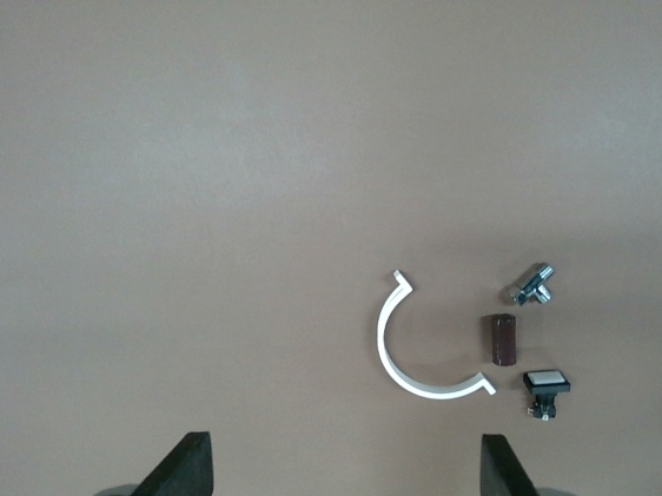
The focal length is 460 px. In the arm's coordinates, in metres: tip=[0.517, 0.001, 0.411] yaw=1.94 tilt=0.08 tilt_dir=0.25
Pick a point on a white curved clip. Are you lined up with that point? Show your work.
White curved clip: pixel (430, 391)
Going straight down, the gripper lands at: (370, 281)
Error right in the picture ≈ 0.076 m
Error up in the picture ≈ -0.145 m
Picture right, in the arm's axes = (cos(yaw), sin(yaw)) = (cos(1.94), sin(1.94)) = (-0.361, 0.933)
Picture up, in the arm's axes = (-sin(yaw), cos(yaw)) = (-0.933, -0.361)
Move = error right * picture right + error up * picture up = 0.076 * (-0.361, 0.933) + (-0.145) * (-0.933, -0.361) = (0.108, 0.123) m
Goal = tip + move = (0.517, 0.001) + (0.108, 0.123) = (0.625, 0.124) m
Distance to move = sqrt(0.108^2 + 0.123^2) = 0.164 m
Lined up (within 0.02 m)? 0.164 >= 0.02, so no
